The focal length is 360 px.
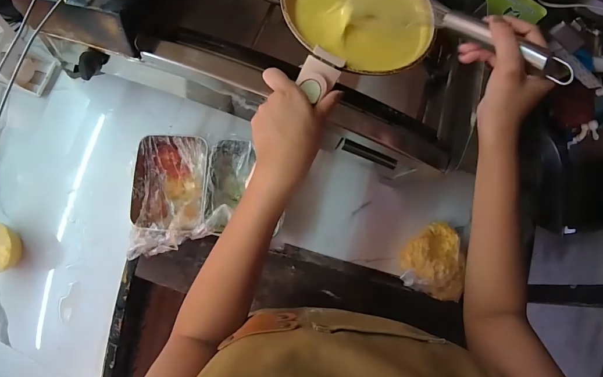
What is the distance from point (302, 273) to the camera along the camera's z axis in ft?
1.748

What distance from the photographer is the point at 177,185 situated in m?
0.495

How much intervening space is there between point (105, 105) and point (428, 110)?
53.0 centimetres

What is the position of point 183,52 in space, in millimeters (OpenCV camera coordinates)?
(-141, -164, 393)

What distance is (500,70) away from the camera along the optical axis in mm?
244

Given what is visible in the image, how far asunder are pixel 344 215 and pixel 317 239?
0.057m

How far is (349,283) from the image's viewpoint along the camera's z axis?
0.542 m

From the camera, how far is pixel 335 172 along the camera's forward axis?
0.561m

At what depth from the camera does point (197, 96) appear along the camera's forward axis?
55.3 centimetres

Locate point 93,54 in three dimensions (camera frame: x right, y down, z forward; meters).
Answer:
(-0.308, -0.203, 0.443)

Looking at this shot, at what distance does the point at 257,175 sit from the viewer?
34.3cm

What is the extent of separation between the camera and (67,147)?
50.0 centimetres

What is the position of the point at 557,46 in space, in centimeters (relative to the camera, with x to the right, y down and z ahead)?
(59.1, -34.2, 63.2)

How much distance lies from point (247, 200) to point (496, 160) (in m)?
0.232

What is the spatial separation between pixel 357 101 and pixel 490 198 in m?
0.215

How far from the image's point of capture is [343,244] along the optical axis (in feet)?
1.803
